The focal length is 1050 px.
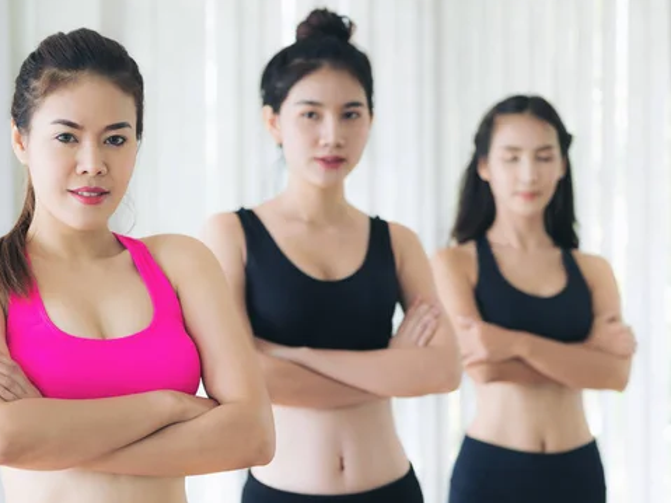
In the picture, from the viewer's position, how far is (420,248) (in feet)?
7.92

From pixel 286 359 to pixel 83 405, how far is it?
0.67m

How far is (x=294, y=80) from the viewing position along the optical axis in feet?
7.46

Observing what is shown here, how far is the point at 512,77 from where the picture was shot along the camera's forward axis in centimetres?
400

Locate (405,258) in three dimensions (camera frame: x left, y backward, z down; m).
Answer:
(-0.16, -2.38, 0.02)

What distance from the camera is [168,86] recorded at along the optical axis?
267cm

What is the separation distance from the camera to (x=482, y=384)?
110 inches

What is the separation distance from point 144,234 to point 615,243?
7.49ft

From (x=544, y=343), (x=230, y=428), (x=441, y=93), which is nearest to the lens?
(x=230, y=428)

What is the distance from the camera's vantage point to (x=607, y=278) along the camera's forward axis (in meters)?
2.98

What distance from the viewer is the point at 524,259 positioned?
2915 mm

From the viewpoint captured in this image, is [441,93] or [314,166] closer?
[314,166]

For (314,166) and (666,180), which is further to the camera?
(666,180)

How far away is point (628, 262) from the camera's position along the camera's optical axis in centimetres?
426

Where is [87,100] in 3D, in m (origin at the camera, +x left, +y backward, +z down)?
(0.39, -1.65, -0.24)

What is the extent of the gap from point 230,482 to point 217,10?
4.26 ft

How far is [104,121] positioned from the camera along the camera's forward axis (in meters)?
1.66

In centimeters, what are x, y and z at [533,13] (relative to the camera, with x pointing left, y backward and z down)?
(-75, -402, -91)

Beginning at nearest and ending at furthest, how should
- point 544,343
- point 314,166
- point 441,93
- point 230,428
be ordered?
point 230,428, point 314,166, point 544,343, point 441,93

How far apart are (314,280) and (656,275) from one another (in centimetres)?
246

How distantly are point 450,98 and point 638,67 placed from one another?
2.96 ft

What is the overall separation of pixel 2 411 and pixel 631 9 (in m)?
3.41

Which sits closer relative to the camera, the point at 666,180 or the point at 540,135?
the point at 540,135
